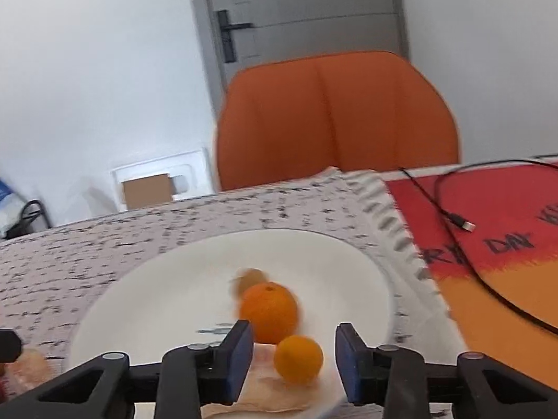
Operator: Tell me how wide the small orange fruit at (300, 357) is. Answer in a sentence.
Robot: It measures about 24 millimetres.
Operator: Of the white plate and the small orange fruit at (300, 357), which sits deeper in the scene? Answer in a sentence.
Robot: The white plate is deeper.
